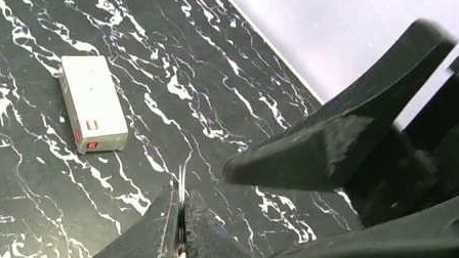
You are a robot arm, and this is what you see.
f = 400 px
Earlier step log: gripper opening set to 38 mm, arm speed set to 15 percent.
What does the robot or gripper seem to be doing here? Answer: Possibly reaching for a small box
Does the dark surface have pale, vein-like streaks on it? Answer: Yes, it does
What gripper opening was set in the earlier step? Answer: 38 mm
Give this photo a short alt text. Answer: Dark gripper over a marbled surface with a small box
What's the grasp width for the white box at (93,101)? Answer in a sentence. Answer: A grasp on the white box at (93,101) requires a jaw opening of about 5.8 cm.
